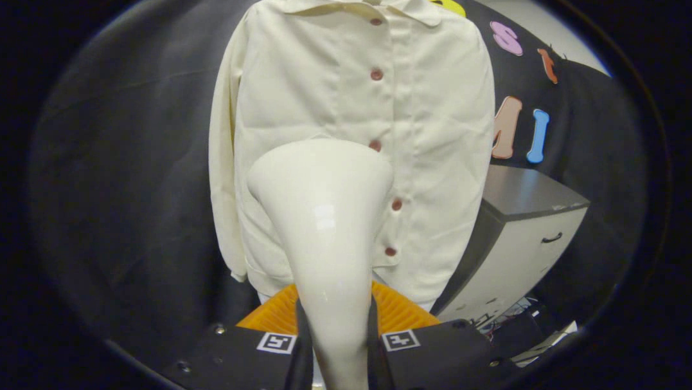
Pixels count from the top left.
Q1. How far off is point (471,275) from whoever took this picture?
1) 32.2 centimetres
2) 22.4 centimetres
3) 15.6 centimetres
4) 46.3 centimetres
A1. 1) 32.2 centimetres

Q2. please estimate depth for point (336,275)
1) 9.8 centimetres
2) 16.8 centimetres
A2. 1) 9.8 centimetres

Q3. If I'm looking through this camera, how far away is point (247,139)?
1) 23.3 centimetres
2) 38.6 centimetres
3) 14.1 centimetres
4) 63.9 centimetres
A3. 1) 23.3 centimetres

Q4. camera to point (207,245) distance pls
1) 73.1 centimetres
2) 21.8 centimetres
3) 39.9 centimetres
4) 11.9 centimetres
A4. 3) 39.9 centimetres

